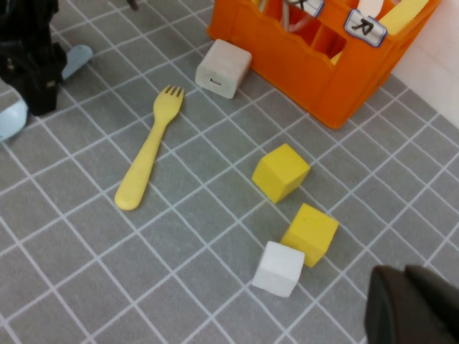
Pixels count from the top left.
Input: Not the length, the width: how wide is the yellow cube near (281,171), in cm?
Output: 4.8 cm
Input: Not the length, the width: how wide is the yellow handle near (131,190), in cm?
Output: 1.9 cm
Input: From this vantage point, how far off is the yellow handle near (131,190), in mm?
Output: 391 mm
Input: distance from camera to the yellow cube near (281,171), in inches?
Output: 15.7 in
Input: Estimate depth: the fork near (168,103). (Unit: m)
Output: 0.452 m
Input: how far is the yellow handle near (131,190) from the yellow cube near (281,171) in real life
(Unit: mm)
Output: 137 mm
